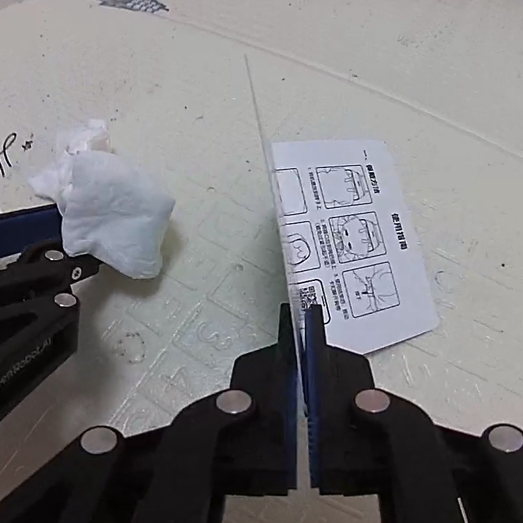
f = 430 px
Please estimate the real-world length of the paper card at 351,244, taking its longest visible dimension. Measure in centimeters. 8.5 centimeters
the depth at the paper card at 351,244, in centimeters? 16.2 centimeters
